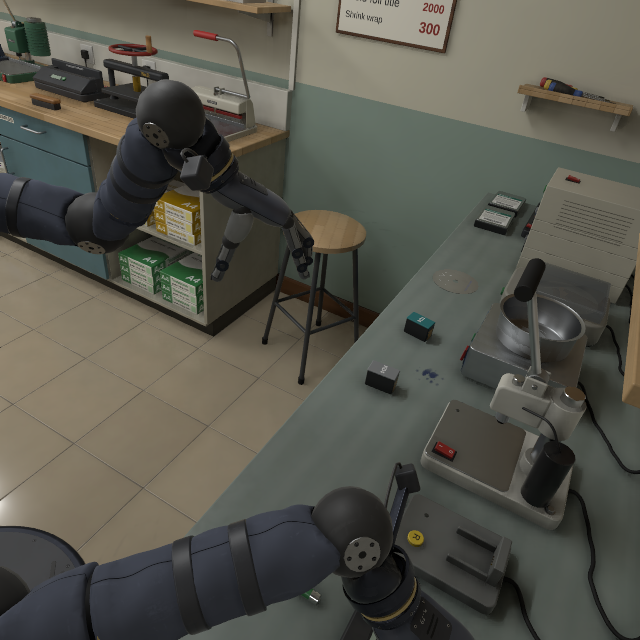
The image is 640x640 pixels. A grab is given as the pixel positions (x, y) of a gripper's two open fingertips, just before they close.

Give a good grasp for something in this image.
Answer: [[401, 324], [435, 338]]

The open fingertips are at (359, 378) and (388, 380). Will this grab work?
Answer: No

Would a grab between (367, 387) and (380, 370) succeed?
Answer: Yes

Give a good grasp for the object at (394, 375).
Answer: [[363, 374], [399, 387]]

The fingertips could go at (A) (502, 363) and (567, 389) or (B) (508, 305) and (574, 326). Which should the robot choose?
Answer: B

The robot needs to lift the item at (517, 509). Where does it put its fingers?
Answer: [[513, 307], [579, 332]]

